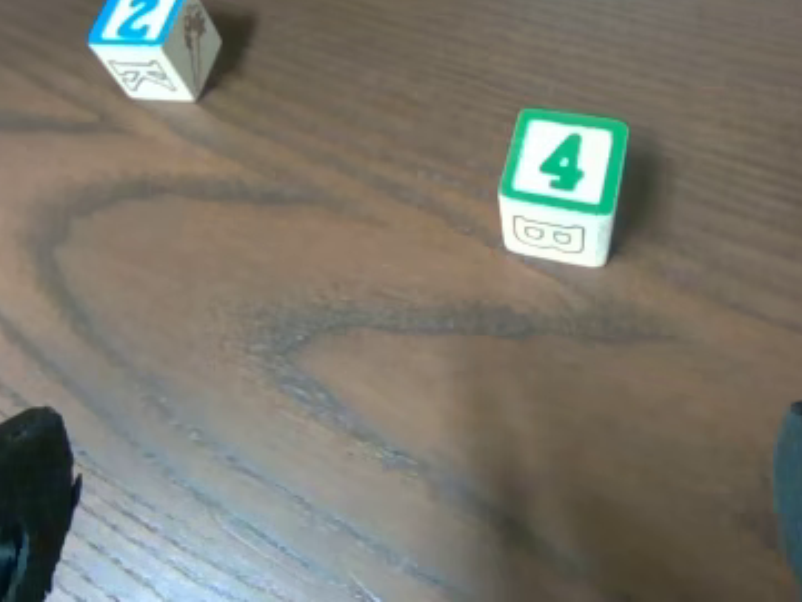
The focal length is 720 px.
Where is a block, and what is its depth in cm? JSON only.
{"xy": [558, 194], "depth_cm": 18.4}
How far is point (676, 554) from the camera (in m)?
0.165
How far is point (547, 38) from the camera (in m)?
0.249
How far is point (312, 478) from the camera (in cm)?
18.7
